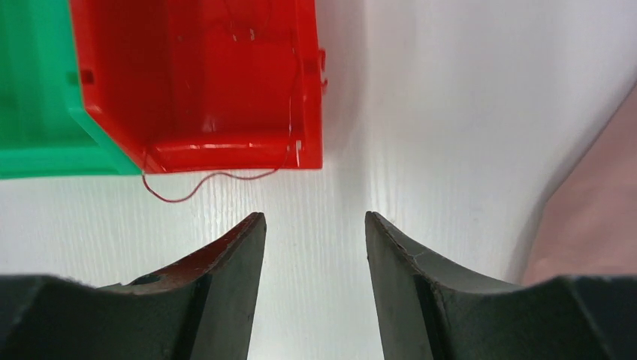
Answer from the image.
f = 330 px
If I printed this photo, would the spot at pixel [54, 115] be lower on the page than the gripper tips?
No.

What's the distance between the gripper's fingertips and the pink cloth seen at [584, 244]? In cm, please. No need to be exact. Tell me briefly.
The gap is 20 cm.

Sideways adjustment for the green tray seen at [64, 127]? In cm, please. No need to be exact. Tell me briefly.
Should be 19 cm to the left.

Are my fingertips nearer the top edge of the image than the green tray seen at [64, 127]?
No.

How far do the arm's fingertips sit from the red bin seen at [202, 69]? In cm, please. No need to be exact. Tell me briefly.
About 15 cm from the red bin seen at [202, 69].

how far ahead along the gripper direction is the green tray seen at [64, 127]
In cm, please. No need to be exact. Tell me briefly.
It's 11 cm.

